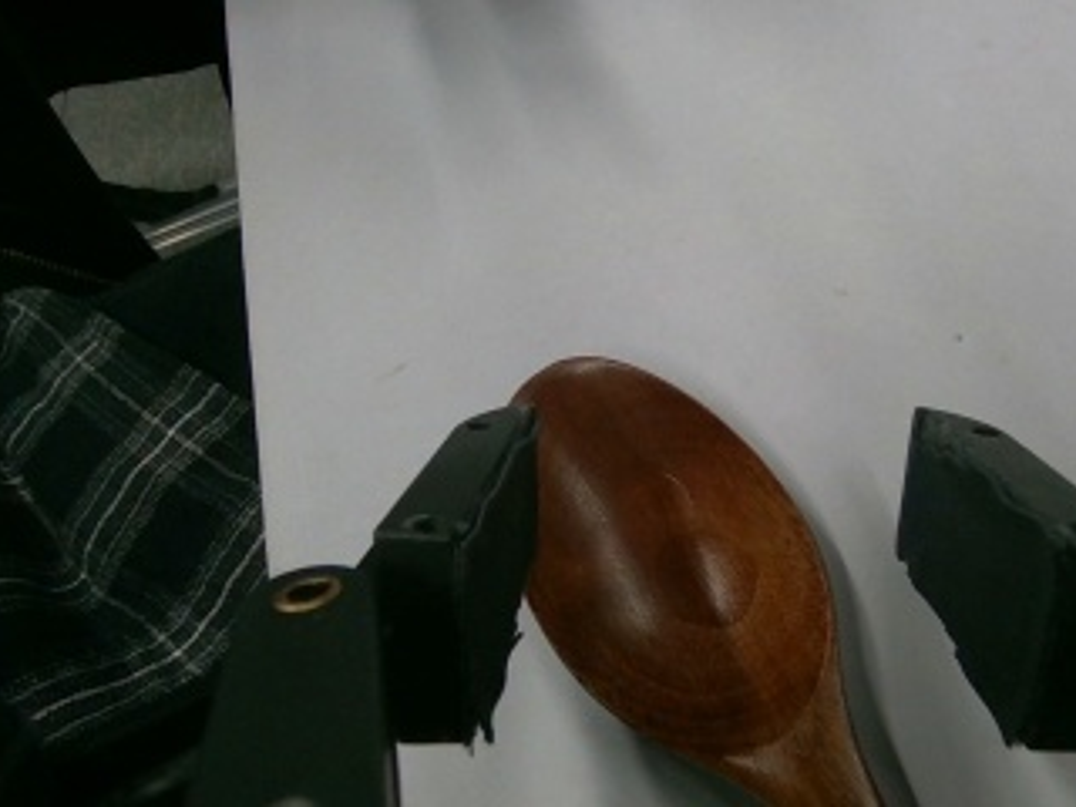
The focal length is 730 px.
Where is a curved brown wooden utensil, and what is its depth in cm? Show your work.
Pixel: (680, 596)
Endpoints: (542, 624), (820, 558)
Apparent size = sqrt((820 - 542)^2 + (624 - 558)^2) = 286 px
True size: about 4.1 cm
Distance = focal length * true size / apparent size = 730 * 4.1 / 286 = 10.5 cm
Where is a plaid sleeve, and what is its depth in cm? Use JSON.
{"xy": [102, 566], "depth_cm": 19.0}
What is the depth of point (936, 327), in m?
0.13
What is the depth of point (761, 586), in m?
0.10
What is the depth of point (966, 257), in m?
0.13
